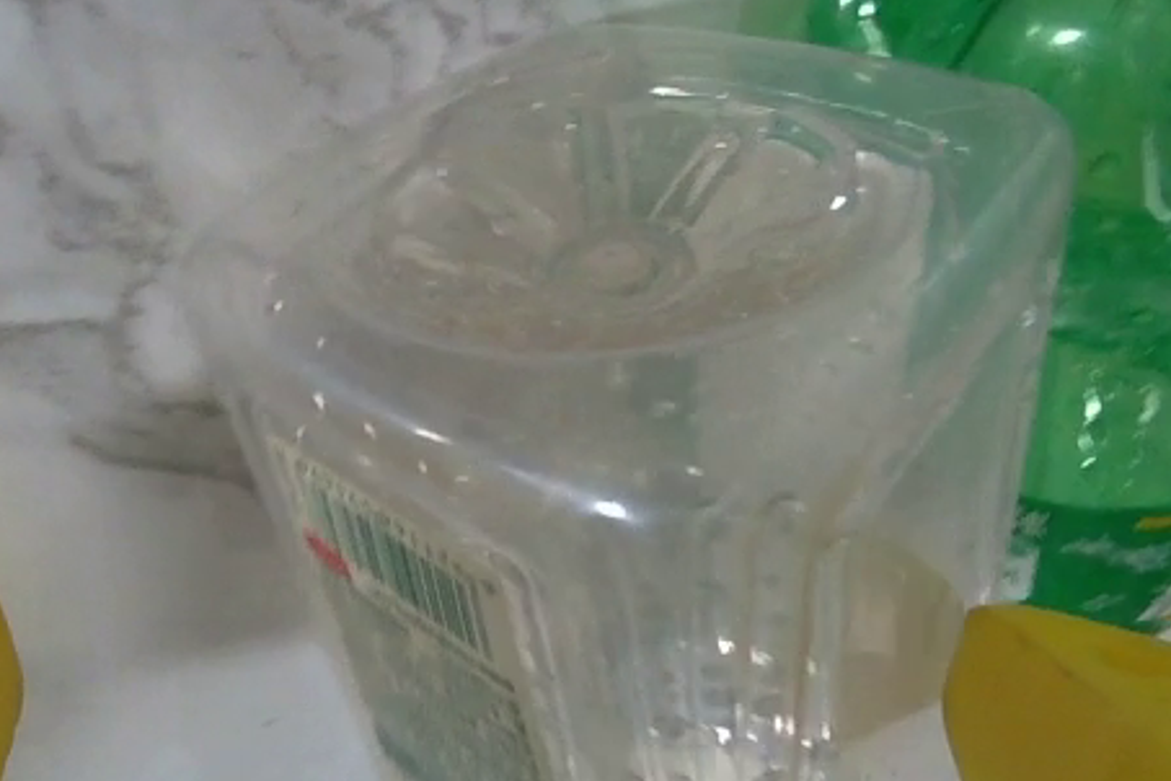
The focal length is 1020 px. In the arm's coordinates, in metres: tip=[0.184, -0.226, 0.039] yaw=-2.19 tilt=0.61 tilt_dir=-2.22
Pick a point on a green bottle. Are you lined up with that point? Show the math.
Green bottle: pixel (1092, 96)
Going straight down, the gripper lands at: (325, 473)
Gap right in the picture ≈ 0.073 m
Gap up in the picture ≈ 0.041 m
Picture right, in the arm's axes = (cos(yaw), sin(yaw)) = (cos(-2.19), sin(-2.19)) = (-0.580, -0.814)
Picture up, in the arm's axes = (-sin(yaw), cos(yaw)) = (0.814, -0.580)
Move = gap right × picture right + gap up × picture up = 0.073 × (-0.580, -0.814) + 0.041 × (0.814, -0.580) = (-0.009, -0.083) m
Target = tip + move = (0.184, -0.226) + (-0.009, -0.083) = (0.175, -0.309) m
Distance to move = √((-0.009)² + (-0.083)²) = 0.083 m
Lined up (within 0.02 m)? 0.083 ≥ 0.02, so no
